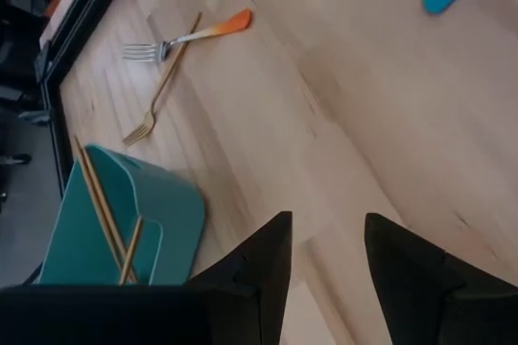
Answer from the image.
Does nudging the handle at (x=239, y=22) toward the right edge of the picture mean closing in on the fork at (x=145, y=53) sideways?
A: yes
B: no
B
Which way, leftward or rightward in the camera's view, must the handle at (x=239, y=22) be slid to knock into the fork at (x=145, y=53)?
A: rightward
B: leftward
B
